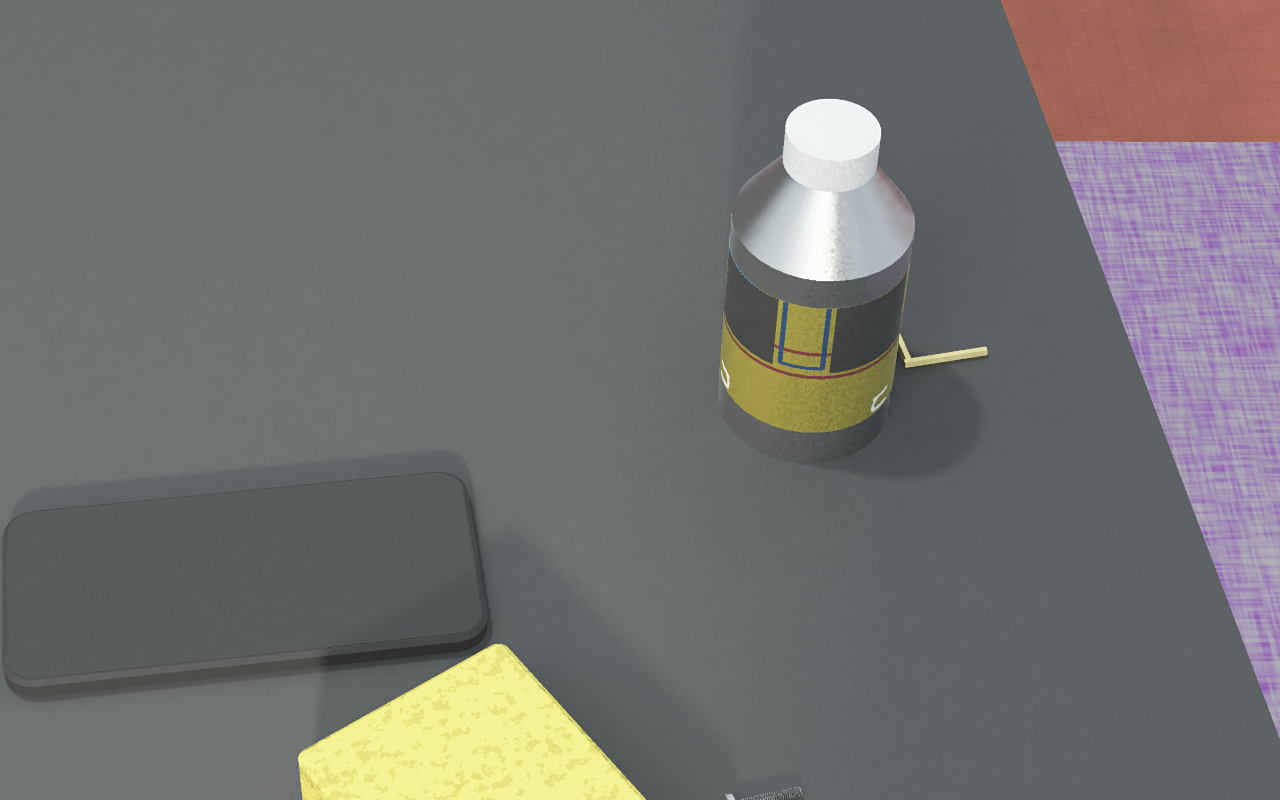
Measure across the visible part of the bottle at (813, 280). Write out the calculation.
Physical span ≈ 5.8 cm
Opposite edges: (727, 269), (905, 292)
Apparent span = √((905 - 727)² + (292 - 269)²) = 179 px
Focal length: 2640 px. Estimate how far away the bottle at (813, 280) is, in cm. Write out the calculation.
Distance = focal length · physical span / apparent span = 2640 · 5.8 / 179 = 85.5 cm
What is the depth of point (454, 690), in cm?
77.5
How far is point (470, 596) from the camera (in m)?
0.838
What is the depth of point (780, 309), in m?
0.847
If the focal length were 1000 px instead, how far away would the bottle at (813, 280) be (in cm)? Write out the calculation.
Distance = focal length · physical span / apparent span = 1000 · 5.8 / 179 = 32.4 cm
